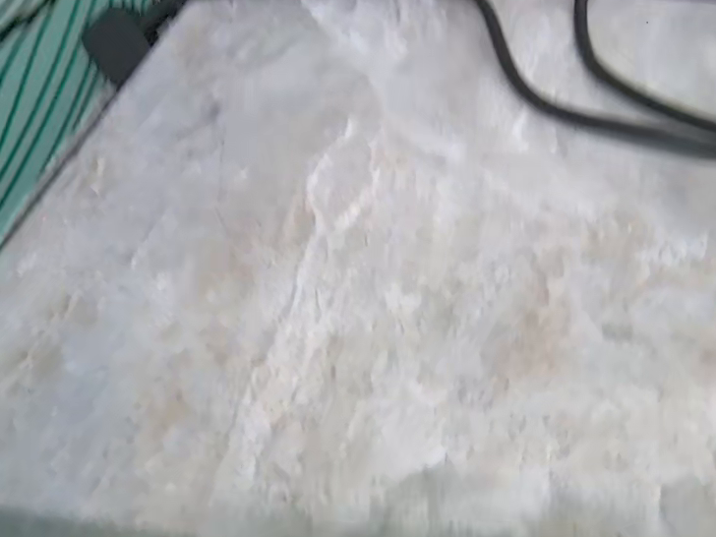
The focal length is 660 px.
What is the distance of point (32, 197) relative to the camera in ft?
1.217

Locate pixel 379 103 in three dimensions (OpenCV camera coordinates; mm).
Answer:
(13, -74, 344)

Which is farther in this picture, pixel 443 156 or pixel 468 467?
pixel 443 156

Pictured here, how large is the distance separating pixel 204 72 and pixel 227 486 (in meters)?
0.238

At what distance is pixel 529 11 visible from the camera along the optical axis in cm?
38.0

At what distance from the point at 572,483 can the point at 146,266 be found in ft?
0.640

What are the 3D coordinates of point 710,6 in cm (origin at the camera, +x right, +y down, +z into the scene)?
(19.8, -13.6, 36.3)

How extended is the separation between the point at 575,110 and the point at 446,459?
18.0 cm

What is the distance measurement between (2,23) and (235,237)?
0.165 m

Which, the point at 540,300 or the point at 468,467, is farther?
the point at 540,300

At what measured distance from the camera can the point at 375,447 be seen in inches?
8.70

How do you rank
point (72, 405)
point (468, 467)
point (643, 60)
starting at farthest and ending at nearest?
point (643, 60)
point (72, 405)
point (468, 467)

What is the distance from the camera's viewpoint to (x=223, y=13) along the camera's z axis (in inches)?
16.77

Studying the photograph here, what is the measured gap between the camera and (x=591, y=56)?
0.339 metres

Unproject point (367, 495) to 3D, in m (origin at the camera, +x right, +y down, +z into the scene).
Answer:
(0.004, 0.069, 0.210)

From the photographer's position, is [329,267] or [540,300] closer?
[540,300]

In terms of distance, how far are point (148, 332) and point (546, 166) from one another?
0.588 feet

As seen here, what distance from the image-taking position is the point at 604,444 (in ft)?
0.673

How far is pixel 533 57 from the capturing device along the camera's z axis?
350 mm

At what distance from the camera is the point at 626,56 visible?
1.118 ft

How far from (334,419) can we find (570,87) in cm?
20.1

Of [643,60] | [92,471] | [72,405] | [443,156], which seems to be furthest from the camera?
[643,60]

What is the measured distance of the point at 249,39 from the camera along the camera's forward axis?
40.2 cm
